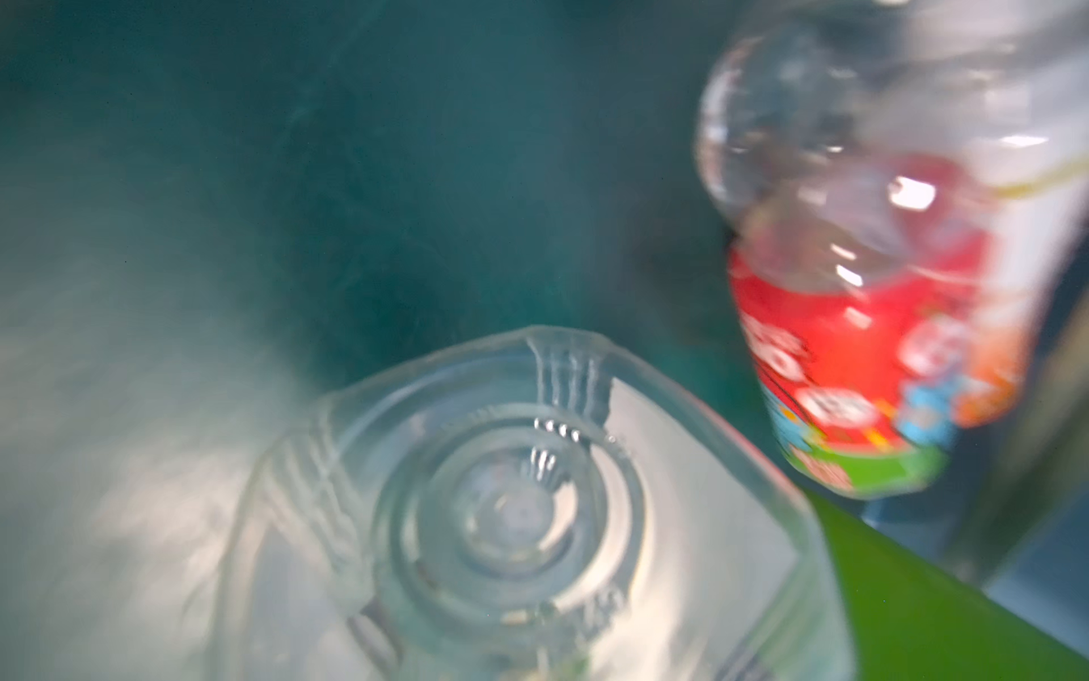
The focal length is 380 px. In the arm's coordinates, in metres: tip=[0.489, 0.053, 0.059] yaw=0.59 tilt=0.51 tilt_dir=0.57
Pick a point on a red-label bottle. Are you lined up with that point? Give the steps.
Red-label bottle: pixel (854, 353)
Where the gripper would land: (471, 481)
Error right in the image ≈ 0.098 m
Error up in the image ≈ 0.044 m
Image right, in the arm's axes = (cos(yaw), sin(yaw)) = (cos(0.59), sin(0.59)) = (0.831, 0.556)
Image up, in the arm's axes = (-sin(yaw), cos(yaw)) = (-0.556, 0.831)
Move = error right × image right + error up × image up = 0.098 × (0.831, 0.556) + 0.044 × (-0.556, 0.831) = (0.057, 0.091) m
Target = tip + move = (0.489, 0.053) + (0.057, 0.091) = (0.546, 0.144) m
Distance to move = √(0.057² + 0.091²) = 0.107 m
Lined up (within 0.02 m)? 0.107 ≥ 0.02, so no
